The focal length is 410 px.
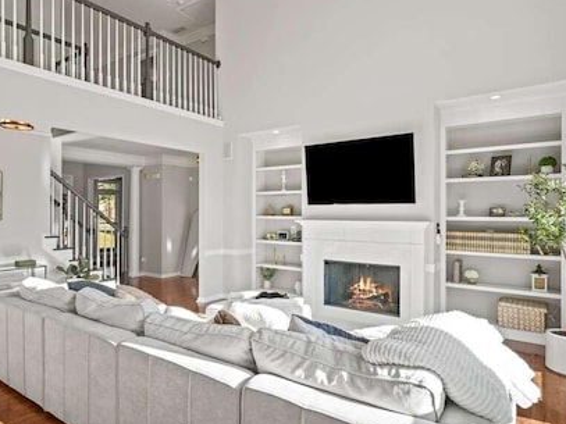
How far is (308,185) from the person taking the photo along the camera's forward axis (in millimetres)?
5389

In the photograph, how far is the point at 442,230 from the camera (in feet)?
15.1

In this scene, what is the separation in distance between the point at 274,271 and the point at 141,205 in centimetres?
411

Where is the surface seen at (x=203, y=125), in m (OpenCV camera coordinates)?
(-1.19, -1.28, 6.03)

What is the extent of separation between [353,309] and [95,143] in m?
5.06

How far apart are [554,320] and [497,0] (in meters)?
3.25

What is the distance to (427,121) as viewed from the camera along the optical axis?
4577mm

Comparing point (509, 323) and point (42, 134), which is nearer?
point (509, 323)

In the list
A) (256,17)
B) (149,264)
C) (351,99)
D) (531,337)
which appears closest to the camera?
(531,337)

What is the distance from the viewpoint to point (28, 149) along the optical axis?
543 cm

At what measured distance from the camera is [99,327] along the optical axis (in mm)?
2342

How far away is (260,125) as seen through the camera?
19.4 ft

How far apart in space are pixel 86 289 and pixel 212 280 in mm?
3557

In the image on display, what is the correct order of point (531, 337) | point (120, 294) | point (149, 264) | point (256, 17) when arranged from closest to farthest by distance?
1. point (120, 294)
2. point (531, 337)
3. point (256, 17)
4. point (149, 264)

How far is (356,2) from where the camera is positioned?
200 inches

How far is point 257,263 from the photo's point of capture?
20.0 feet

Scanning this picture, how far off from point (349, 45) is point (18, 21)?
468cm

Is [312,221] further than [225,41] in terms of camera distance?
No

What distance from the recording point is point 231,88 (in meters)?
6.24

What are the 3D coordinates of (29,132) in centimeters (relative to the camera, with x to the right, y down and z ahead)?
(-345, -107, 540)

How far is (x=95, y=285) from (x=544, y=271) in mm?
4244

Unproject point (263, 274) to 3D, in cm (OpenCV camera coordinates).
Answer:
(-31, 95, 611)
